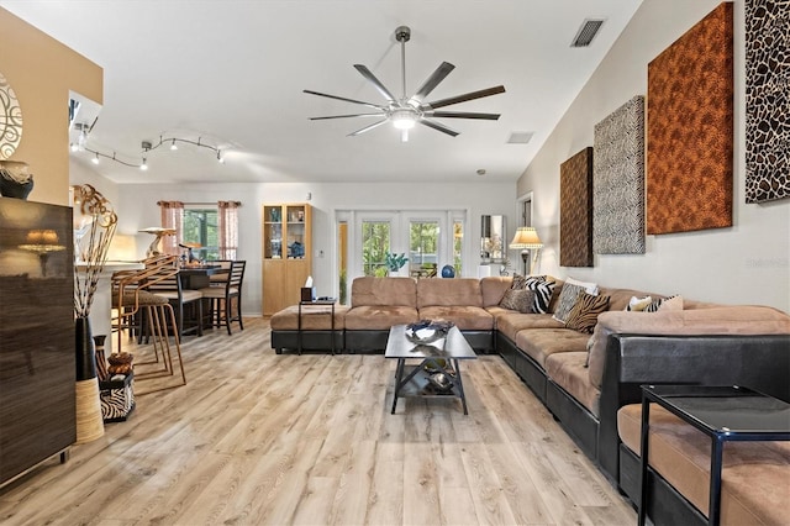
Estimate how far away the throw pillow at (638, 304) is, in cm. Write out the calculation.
Endpoints: (627, 304), (651, 303)
Actual size ≈ 16.3 cm
Apparent size = sqrt((651 - 627)^2 + (304 - 303)^2) = 24 px
Focal length ≈ 410 px
Depth = focal length * actual size / apparent size = 410 * 16.3 / 24 = 278.5 cm
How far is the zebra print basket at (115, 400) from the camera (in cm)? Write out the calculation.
Endpoints: (117, 375), (117, 422)
Actual size ≈ 31.3 cm
Apparent size = 422 - 375 = 47 px
Depth = focal length * actual size / apparent size = 410 * 31.3 / 47 = 273.0 cm
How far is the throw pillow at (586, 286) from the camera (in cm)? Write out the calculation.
Endpoints: (564, 282), (598, 290)
Actual size ≈ 32.9 cm
Apparent size = sqrt((598 - 564)^2 + (290 - 282)^2) = 35 px
Depth = focal length * actual size / apparent size = 410 * 32.9 / 35 = 385.4 cm
